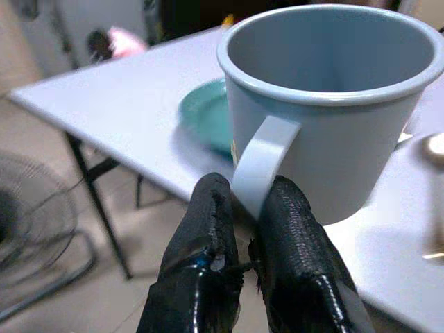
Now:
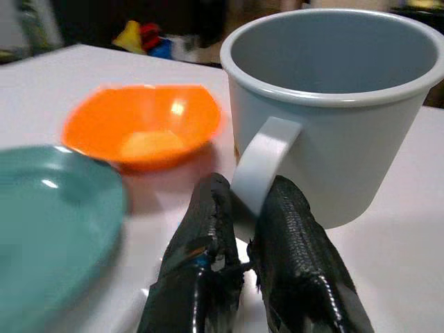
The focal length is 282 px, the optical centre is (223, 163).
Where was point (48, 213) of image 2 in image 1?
hidden
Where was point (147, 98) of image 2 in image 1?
hidden
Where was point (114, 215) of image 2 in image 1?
hidden
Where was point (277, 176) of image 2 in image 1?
on the gripper
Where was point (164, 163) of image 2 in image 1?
hidden
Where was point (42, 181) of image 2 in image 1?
hidden
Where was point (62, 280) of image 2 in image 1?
hidden
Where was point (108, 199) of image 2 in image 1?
hidden
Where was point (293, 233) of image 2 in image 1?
on the gripper
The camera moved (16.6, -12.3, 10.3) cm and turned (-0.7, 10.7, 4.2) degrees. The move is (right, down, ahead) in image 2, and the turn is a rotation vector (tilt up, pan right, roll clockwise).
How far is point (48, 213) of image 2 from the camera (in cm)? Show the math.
Same point in image 1: hidden, so can't triangulate
Depth by eye ≈ 27.2 cm
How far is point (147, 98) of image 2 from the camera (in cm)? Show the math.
Same point in image 1: hidden, so can't triangulate
Depth by eye ≈ 38.9 cm
